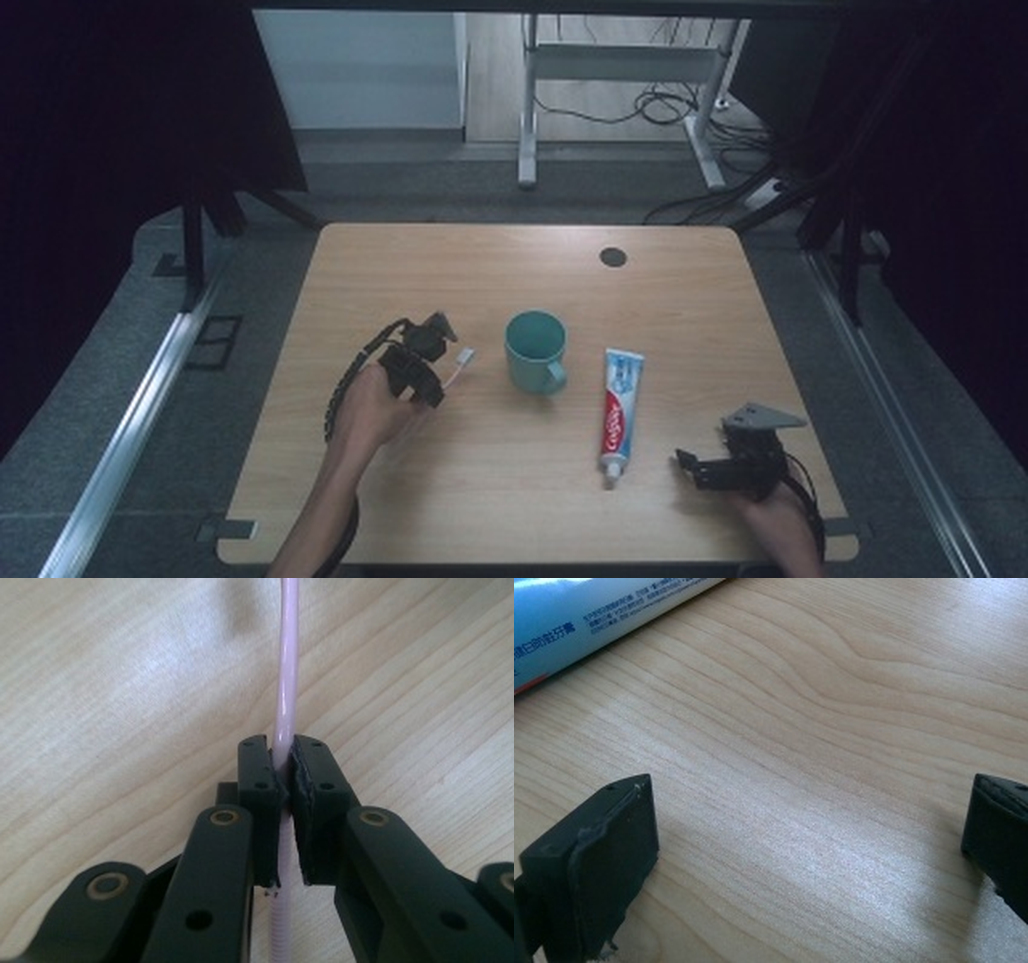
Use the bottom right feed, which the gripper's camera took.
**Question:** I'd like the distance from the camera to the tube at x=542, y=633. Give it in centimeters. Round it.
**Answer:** 11cm

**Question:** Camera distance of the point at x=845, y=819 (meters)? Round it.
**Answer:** 0.10m

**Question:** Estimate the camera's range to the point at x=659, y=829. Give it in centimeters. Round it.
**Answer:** 11cm

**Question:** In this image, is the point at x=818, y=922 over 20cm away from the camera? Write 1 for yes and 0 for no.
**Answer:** 0

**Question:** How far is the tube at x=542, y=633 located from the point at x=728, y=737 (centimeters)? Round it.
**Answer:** 7cm

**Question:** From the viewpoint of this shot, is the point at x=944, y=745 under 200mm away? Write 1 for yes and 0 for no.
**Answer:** 1

